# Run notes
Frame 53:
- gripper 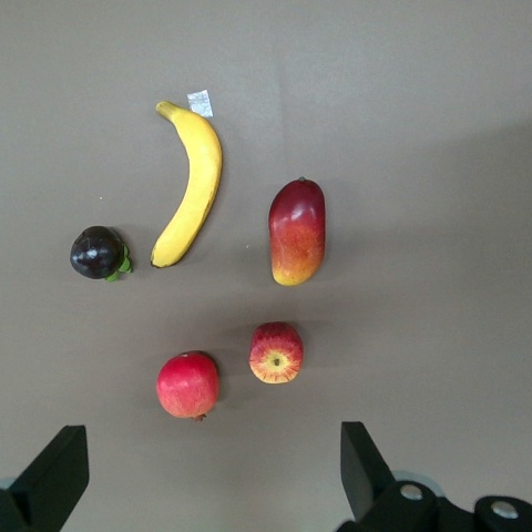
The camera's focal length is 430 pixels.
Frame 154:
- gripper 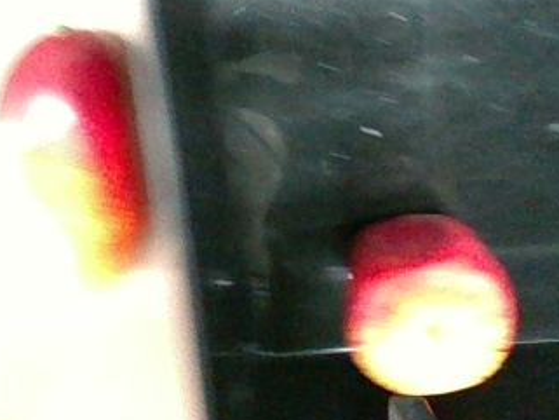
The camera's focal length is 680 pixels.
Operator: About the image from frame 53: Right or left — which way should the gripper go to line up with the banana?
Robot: Left.
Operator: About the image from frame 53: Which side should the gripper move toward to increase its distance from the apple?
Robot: Left.
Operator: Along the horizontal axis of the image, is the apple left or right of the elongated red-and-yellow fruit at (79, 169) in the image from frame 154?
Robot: Right.
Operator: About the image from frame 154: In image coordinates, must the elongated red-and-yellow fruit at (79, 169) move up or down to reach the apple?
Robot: Down.
